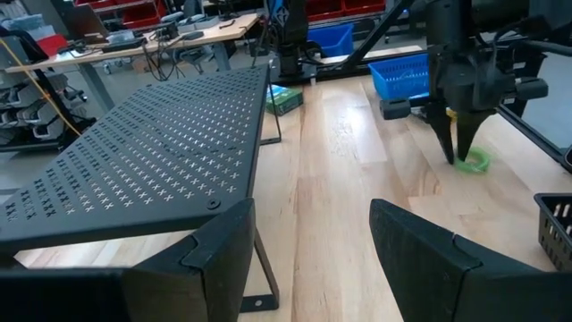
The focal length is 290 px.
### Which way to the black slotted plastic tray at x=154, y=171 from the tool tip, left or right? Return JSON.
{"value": "left"}

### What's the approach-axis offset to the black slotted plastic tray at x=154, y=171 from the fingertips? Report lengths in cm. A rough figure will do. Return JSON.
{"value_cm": 13}

